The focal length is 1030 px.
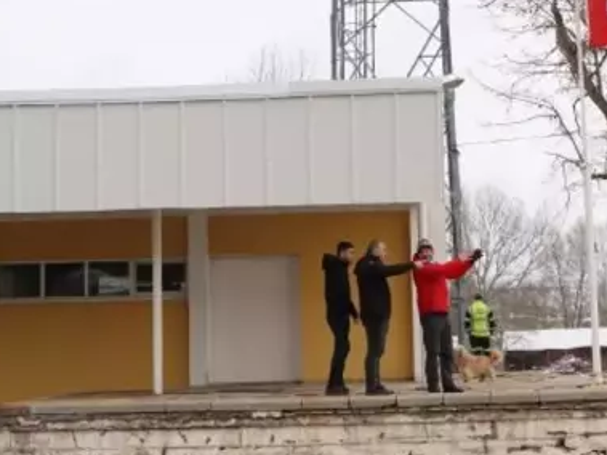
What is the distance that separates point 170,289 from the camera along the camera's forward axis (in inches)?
625

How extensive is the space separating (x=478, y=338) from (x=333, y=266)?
9613mm

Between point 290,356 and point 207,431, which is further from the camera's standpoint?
point 290,356

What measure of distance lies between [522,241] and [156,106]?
180ft

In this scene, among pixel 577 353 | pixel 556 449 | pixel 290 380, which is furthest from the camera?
pixel 577 353

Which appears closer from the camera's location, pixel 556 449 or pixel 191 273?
pixel 556 449

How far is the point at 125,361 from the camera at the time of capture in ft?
52.0

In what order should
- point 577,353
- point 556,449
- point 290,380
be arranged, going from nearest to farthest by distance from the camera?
point 556,449, point 290,380, point 577,353

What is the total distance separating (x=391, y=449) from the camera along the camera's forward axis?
11.7 metres

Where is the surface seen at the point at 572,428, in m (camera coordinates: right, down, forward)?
(3.07, 2.30, 11.52)

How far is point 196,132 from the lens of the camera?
13.2 metres

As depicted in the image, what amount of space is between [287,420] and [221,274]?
4.46 meters

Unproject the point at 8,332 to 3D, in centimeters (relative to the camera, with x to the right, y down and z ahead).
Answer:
(-449, 161, 1602)

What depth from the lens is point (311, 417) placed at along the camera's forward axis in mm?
11794

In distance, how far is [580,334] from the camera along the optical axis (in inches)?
2628

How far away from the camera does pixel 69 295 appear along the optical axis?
1605 centimetres

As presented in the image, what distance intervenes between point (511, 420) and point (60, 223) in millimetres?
7970

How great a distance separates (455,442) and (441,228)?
4383 millimetres

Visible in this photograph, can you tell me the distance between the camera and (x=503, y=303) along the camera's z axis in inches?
2782

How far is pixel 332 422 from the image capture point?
1175 cm

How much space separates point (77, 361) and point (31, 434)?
379 centimetres

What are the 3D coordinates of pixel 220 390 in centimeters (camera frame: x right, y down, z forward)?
(-119, 233, 1477)
